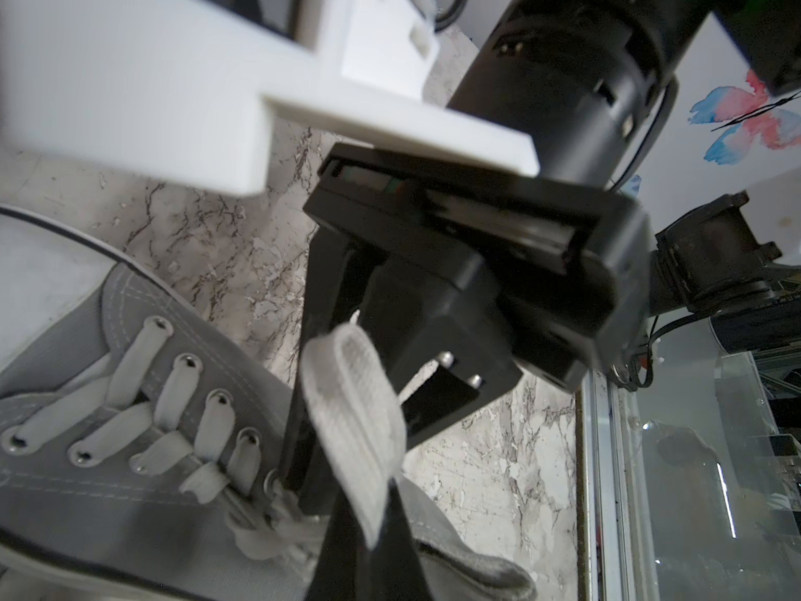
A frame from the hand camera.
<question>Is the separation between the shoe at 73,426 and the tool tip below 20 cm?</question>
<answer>yes</answer>
